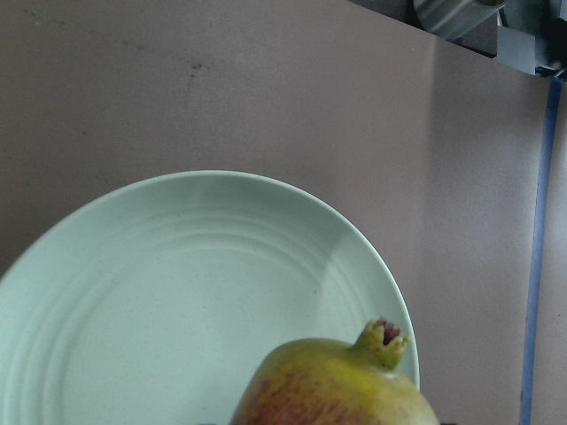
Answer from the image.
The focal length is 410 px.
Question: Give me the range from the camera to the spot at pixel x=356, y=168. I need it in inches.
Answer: 10.8

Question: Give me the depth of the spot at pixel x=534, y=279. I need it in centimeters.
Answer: 31.1

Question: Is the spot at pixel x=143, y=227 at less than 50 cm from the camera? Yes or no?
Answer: yes

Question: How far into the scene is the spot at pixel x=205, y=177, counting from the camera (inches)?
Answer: 8.4

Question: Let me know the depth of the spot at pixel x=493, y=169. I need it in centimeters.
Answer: 31.0

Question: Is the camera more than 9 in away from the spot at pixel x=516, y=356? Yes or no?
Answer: yes

